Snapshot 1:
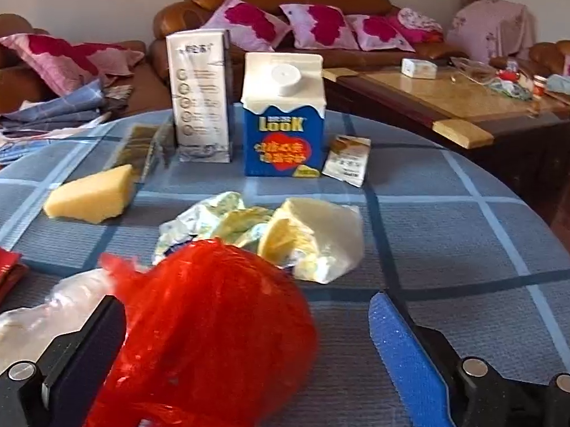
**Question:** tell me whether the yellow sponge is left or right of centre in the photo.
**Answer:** Left

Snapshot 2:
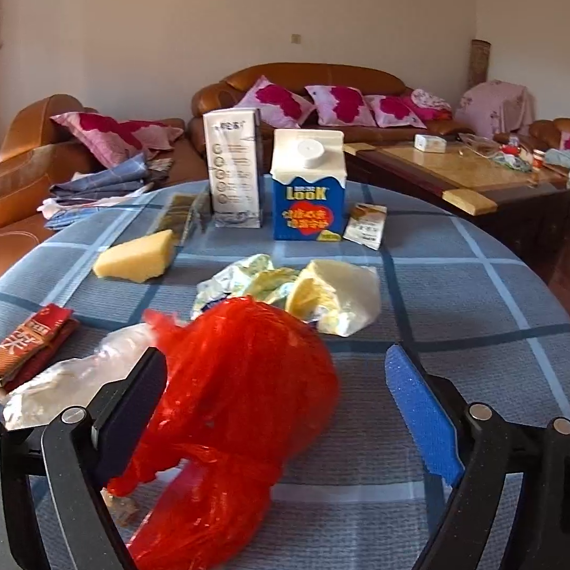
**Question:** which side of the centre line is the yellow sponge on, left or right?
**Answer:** Left

